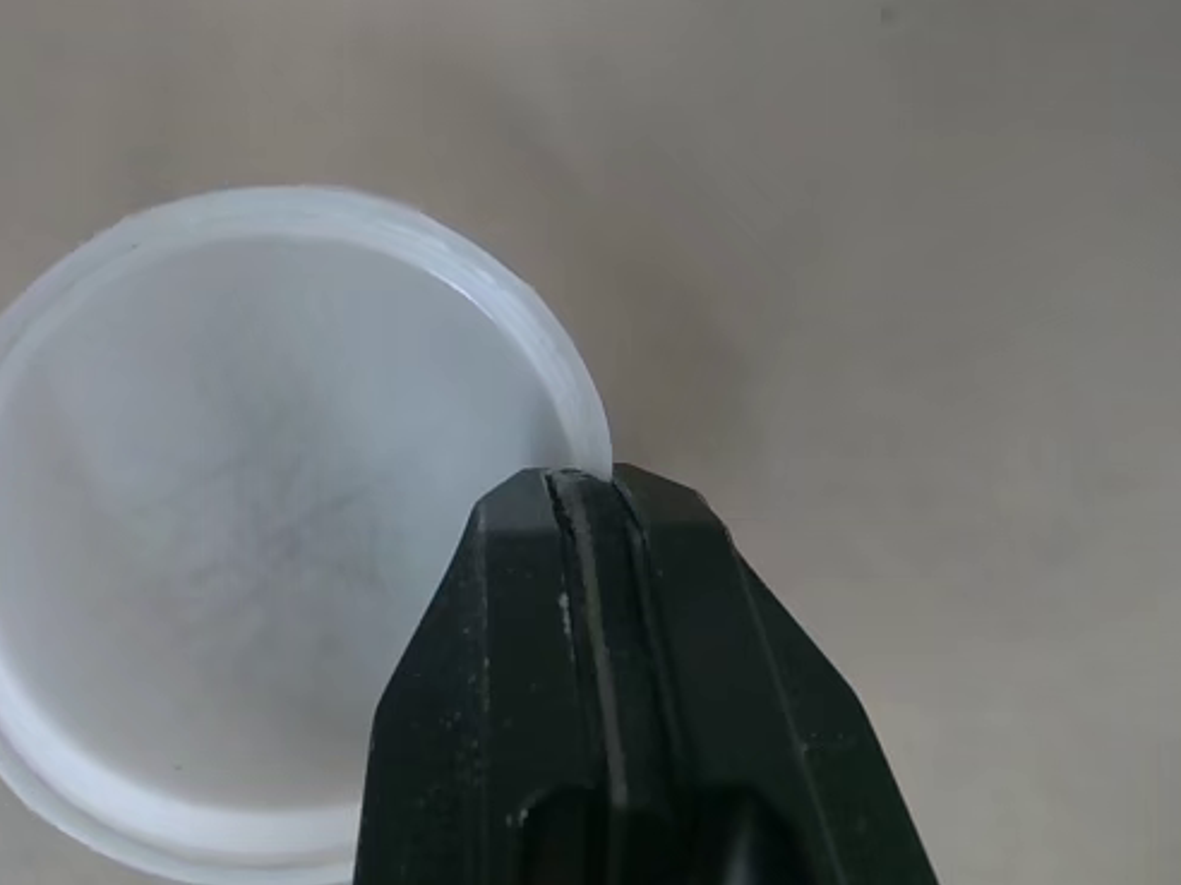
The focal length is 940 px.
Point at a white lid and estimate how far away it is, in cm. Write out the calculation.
Location: (217, 452)
Edge pixels: (36, 809), (417, 213)
Size in pixels = √((417 − 36)² + (809 − 213)²) = 707 px
Actual size ≈ 7.2 cm
Depth = focal length × actual size / size in pixels = 940 × 7.2 / 707 = 9.6 cm
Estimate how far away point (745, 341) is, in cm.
10.9
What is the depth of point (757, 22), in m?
0.107
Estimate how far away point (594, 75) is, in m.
0.107
